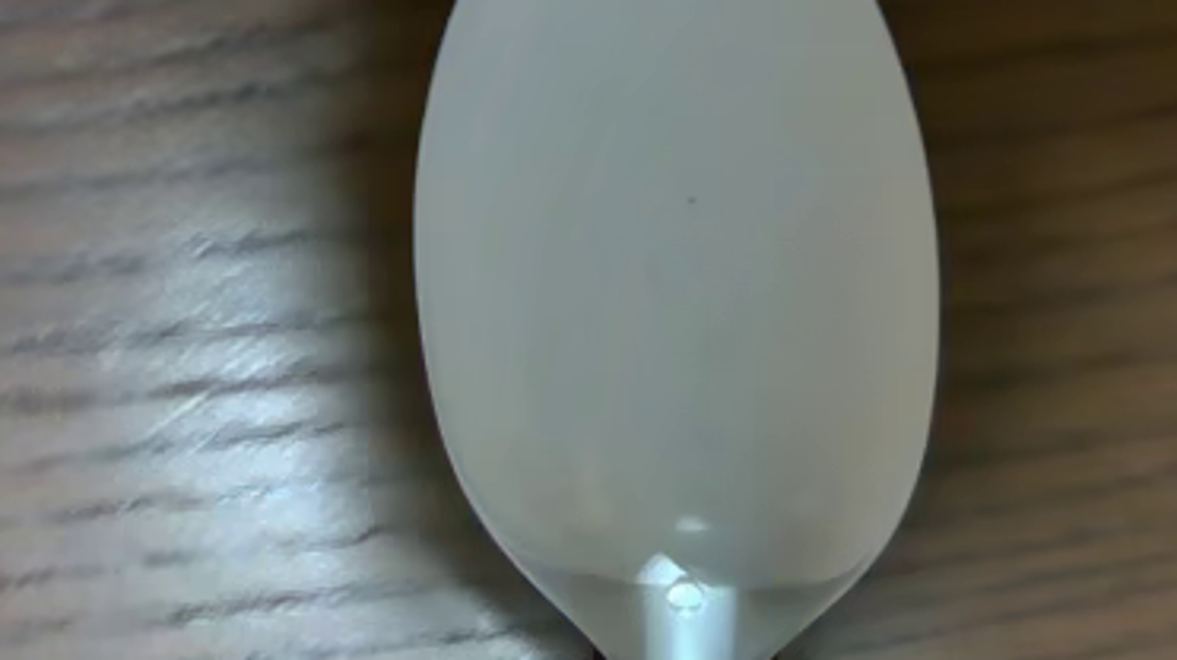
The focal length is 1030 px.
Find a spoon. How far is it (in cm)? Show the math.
Position in the image: (677, 211)
Edge pixels: (433, 383), (934, 383)
Size in the image = 934 - 433 = 501 px
True size: about 3.9 cm
Distance = focal length * true size / size in the image = 1030 * 3.9 / 501 = 8.0 cm
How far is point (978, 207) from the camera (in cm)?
7.3
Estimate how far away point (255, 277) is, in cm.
7.3
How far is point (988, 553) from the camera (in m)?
0.088
